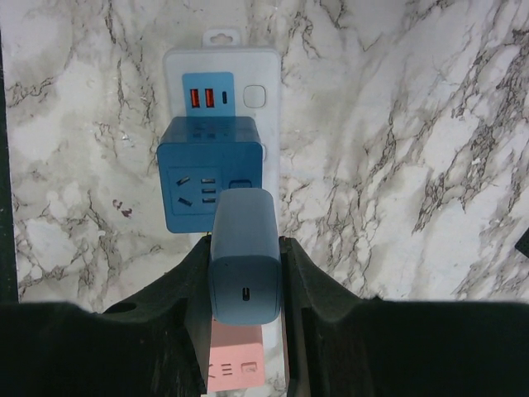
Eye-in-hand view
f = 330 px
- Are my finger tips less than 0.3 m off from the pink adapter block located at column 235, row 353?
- Yep
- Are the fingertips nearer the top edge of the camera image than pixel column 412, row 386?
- Yep
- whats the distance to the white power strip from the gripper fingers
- ~0.128 m
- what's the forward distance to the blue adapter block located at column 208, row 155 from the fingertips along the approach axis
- ~0.055 m
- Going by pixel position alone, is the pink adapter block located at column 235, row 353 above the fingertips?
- Nope
